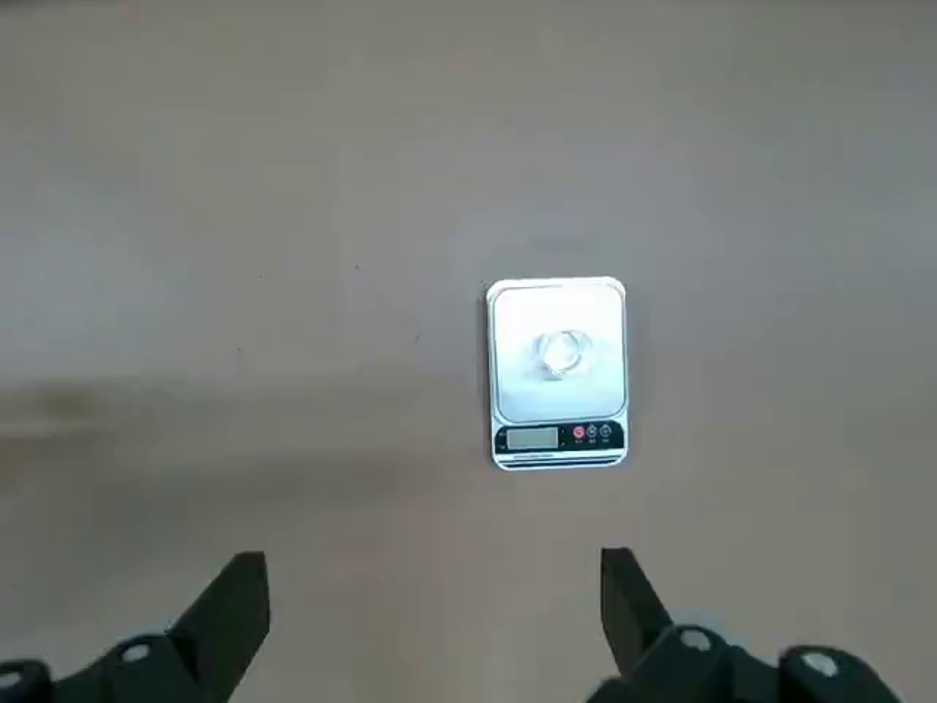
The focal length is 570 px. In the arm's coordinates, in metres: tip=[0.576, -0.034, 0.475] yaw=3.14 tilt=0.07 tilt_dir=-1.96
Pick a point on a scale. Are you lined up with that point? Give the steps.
Scale: at (558, 359)
Going straight down, the gripper lands at: (453, 383)
Gap right in the picture ~ 0.111 m
Gap up in the picture ~ 0.026 m
Picture right, in the arm's axes = (cos(yaw), sin(yaw)) = (cos(3.14), sin(3.14)) = (-1.000, 0.002)
Picture up, in the arm's axes = (-sin(yaw), cos(yaw)) = (-0.002, -1.000)
Move = gap right * picture right + gap up * picture up = 0.111 * (-1.000, 0.002) + 0.026 * (-0.002, -1.000) = (-0.111, -0.026) m
New position = tip + move = (0.576, -0.034) + (-0.111, -0.026) = (0.465, -0.060) m
Length of the move = sqrt((-0.111)**2 + (-0.026)**2) = 0.114 m
Lined up (within 0.02 m)? 0.114 >= 0.02, so no
